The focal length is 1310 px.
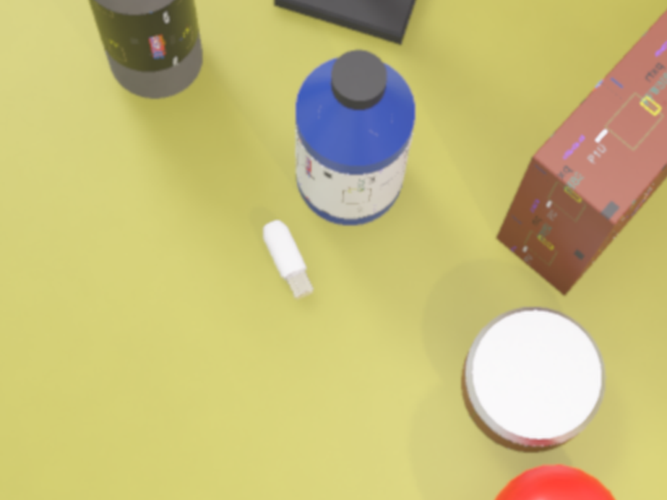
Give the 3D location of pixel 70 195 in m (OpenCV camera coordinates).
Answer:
(-0.162, -0.034, 0.839)

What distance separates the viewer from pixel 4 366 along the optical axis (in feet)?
2.645

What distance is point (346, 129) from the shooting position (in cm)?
72.3

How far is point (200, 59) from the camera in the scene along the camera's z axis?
858mm

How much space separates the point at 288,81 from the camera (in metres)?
0.866

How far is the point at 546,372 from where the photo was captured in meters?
0.775

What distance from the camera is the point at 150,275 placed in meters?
0.825

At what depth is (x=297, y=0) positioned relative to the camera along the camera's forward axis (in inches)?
34.16

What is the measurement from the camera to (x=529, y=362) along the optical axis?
2.549 ft

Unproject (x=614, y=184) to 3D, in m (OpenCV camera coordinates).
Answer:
(0.151, -0.035, 0.696)

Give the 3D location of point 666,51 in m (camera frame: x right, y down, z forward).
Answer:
(0.186, -0.112, 0.721)

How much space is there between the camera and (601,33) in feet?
2.899

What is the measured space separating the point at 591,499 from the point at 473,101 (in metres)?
0.283
